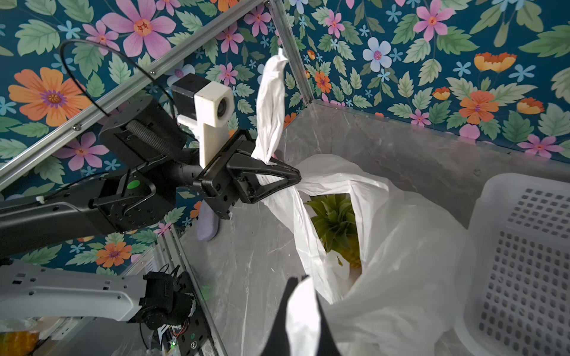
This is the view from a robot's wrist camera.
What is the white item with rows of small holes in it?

A plastic basket

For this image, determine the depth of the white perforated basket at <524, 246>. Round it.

~14 inches

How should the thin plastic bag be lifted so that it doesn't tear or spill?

Hold it by both handles and raise it slowly and evenly.

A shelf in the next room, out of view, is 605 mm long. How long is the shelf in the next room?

605 mm

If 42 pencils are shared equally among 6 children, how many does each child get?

Each child gets 7 pencils.

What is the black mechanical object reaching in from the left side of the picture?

A robot arm with a gripper

